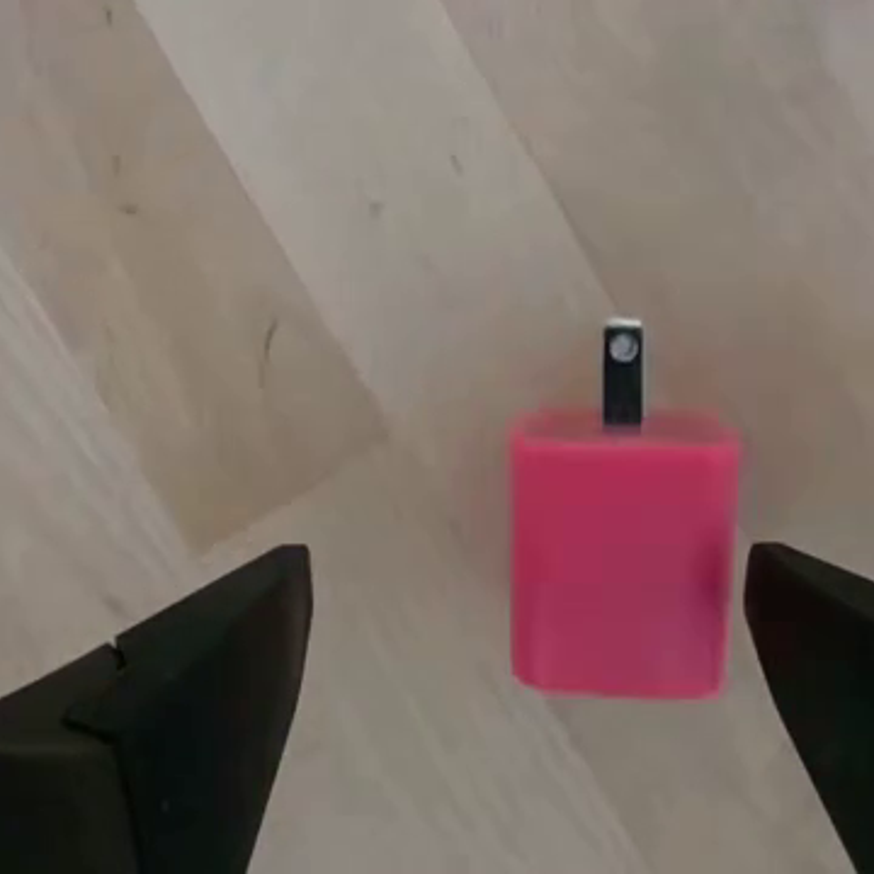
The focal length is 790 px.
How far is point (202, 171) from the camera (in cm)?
14.8
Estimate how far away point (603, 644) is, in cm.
11.3
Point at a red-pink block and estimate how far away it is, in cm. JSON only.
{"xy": [622, 489], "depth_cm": 10.8}
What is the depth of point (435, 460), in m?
0.15
